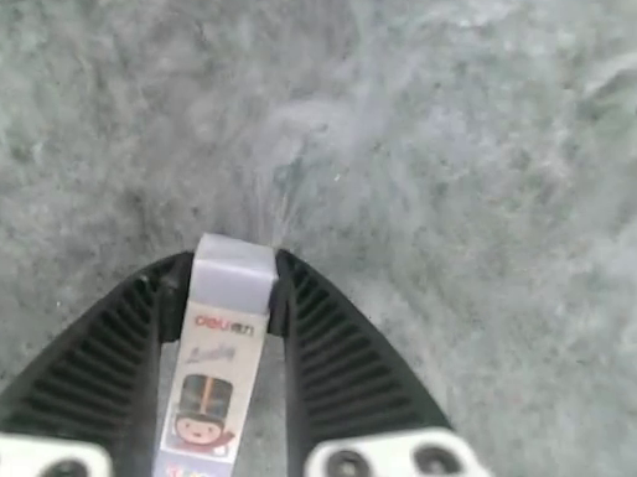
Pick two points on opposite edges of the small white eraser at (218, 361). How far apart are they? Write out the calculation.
True size ≈ 1.7 cm
Opposite edges: (178, 354), (256, 369)
Size in the image = √((256 − 178)² + (369 − 354)²) = 79 px
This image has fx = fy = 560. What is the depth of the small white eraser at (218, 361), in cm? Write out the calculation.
Depth = focal length × true size ÷ size in the image = 560 × 1.7 ÷ 79 = 12.1 cm
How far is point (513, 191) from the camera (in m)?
0.149
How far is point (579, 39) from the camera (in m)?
0.139
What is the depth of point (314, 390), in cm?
9.3
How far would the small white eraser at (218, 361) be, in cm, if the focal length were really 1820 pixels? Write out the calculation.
Depth = focal length × true size ÷ size in the image = 1820 × 1.7 ÷ 79 = 39.2 cm
